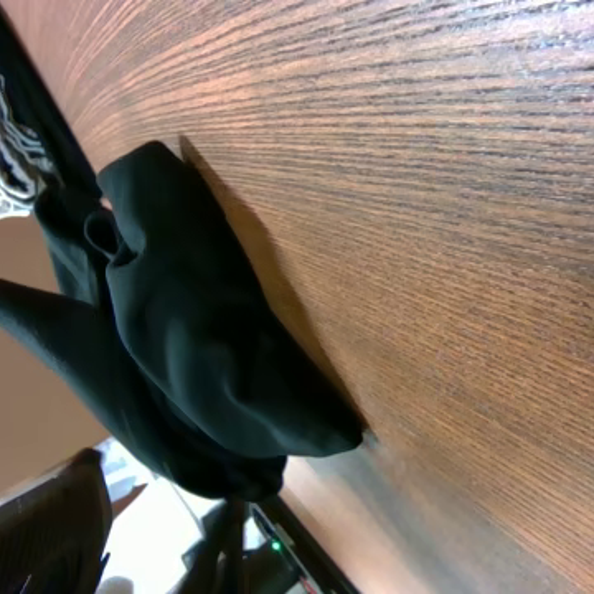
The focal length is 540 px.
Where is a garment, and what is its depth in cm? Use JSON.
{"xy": [169, 345], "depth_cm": 20.8}
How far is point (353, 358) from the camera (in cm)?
18.8
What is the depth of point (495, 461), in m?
0.14
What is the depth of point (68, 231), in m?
0.27
